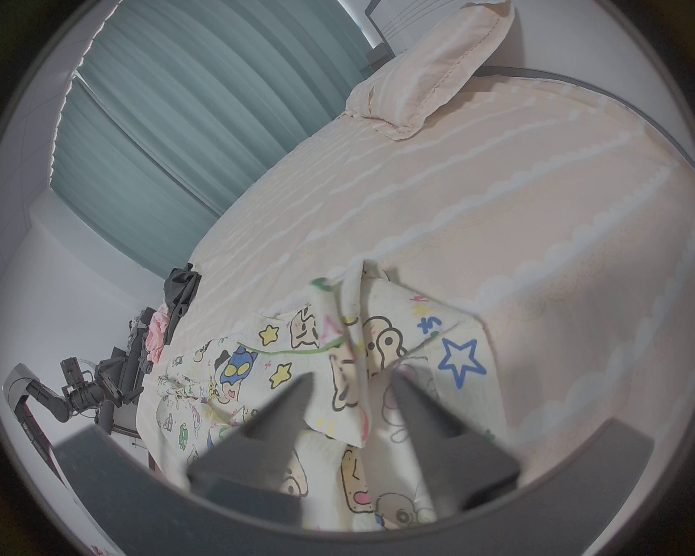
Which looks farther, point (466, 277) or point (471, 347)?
point (466, 277)

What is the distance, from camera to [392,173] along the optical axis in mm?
221

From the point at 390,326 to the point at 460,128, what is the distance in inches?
11.90

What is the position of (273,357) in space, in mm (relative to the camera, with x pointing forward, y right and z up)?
(148, -64, -68)

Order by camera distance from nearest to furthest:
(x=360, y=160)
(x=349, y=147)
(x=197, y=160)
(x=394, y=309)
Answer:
(x=394, y=309) < (x=360, y=160) < (x=349, y=147) < (x=197, y=160)

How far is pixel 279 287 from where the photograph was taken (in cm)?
22.6

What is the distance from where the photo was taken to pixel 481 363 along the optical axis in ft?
0.246

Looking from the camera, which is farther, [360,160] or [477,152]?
[360,160]

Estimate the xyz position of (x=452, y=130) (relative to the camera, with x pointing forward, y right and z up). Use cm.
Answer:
(20.9, 15.5, 21.8)

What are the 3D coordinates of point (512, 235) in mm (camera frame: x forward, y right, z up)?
(104, 117, 30)

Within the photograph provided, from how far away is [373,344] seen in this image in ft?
0.333

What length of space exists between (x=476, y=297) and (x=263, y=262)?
0.955ft

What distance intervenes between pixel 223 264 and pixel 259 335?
1.255 feet

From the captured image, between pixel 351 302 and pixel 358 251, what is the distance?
3.06 inches

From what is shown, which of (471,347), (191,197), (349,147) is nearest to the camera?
(471,347)

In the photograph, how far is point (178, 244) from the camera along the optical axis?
5.129ft

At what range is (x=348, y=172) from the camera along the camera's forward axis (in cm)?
28.9

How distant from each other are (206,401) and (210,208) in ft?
5.885

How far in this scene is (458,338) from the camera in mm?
86

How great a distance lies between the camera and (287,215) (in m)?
0.339

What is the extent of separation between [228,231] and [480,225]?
0.808 m

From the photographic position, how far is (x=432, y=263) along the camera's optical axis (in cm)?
13.1

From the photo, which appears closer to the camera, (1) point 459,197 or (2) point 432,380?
(2) point 432,380
